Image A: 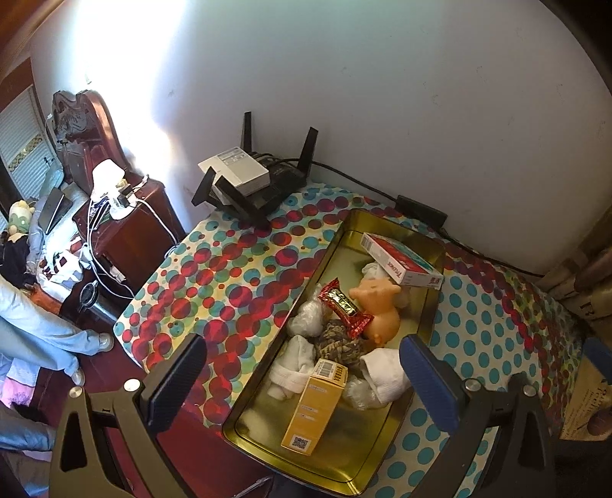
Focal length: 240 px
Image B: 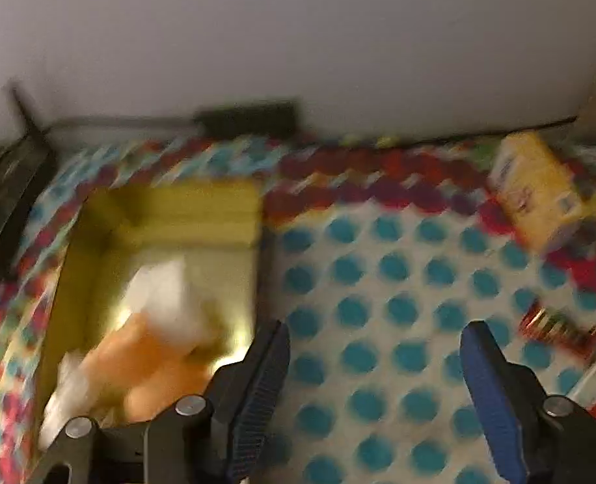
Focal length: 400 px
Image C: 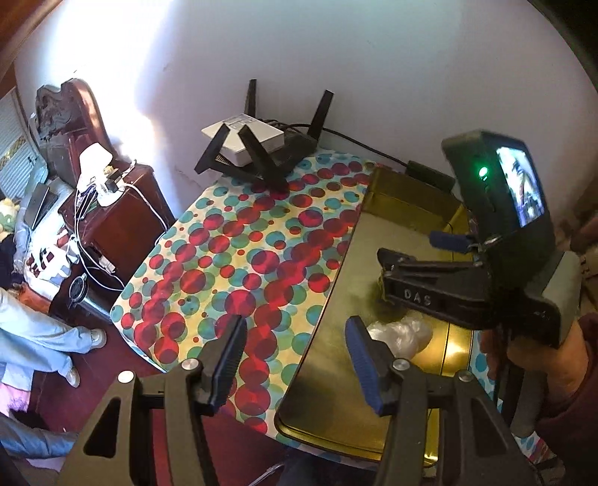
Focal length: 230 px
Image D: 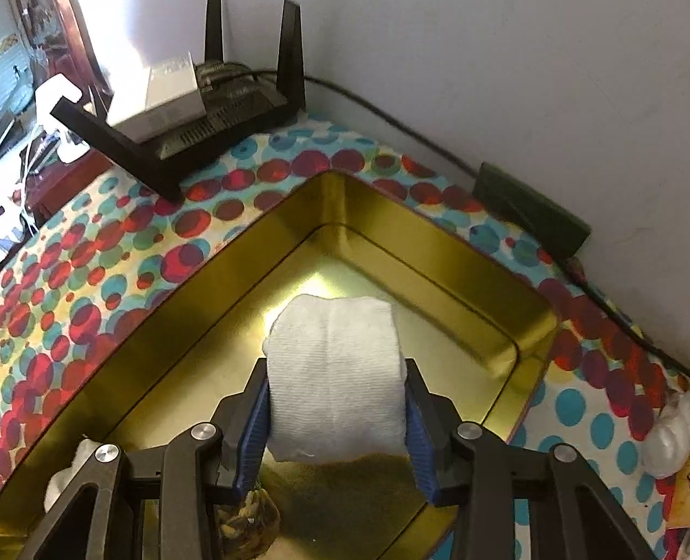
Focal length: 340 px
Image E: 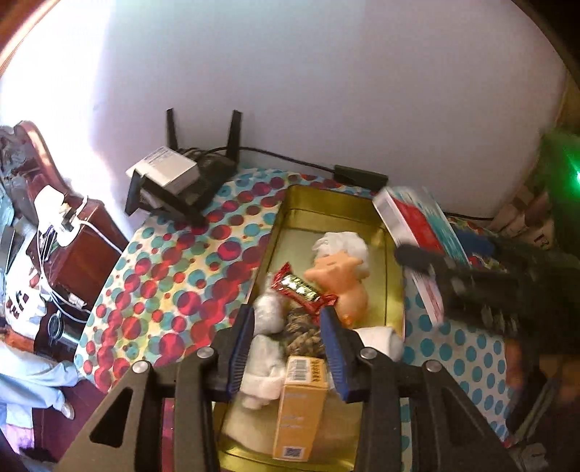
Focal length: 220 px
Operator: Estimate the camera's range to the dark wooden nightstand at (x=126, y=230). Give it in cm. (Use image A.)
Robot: 71.2 cm
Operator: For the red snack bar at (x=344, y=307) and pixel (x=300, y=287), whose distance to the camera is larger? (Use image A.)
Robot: Pixel (x=300, y=287)
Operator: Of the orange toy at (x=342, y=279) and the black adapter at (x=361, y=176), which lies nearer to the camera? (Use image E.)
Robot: The orange toy
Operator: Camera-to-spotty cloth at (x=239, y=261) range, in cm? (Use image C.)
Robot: 27.0 cm
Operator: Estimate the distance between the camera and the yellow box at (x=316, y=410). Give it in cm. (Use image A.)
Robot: 16.8 cm
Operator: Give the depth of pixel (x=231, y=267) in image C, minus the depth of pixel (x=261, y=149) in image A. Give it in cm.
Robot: -19.9 cm
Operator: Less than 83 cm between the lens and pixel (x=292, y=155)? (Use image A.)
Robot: Yes
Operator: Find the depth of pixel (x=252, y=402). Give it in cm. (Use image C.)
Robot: 18.6 cm
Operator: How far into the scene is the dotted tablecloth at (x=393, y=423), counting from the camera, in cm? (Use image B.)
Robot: 23.0 cm
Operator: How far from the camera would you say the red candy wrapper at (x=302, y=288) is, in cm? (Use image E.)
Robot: 20.0 cm
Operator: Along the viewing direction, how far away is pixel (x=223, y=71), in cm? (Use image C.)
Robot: 34.4 cm
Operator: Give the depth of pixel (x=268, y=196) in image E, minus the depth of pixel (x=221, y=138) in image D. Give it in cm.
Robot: 10.2 cm
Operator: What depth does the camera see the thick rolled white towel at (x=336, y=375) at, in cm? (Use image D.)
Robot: 10.3 cm
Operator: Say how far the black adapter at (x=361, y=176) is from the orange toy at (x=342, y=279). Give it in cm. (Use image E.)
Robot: 24.5 cm
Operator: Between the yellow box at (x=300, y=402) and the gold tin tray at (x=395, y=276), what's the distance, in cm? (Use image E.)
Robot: 18.0 cm
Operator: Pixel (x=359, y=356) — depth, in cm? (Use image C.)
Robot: 9.2 cm
